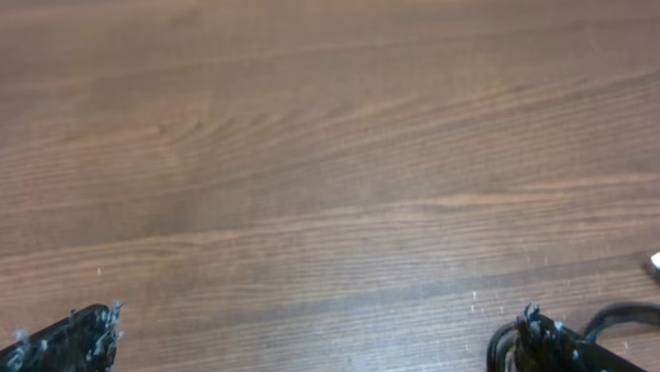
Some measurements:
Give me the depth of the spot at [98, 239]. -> Looks like 31.6 centimeters.
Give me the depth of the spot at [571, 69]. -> Looks like 44.0 centimeters.
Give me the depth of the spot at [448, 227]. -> Looks like 32.3 centimeters.
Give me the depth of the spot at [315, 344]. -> Looks like 27.1 centimeters.
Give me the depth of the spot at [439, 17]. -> Looks like 49.8 centimeters.
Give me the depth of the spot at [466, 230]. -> Looks like 32.2 centimeters.
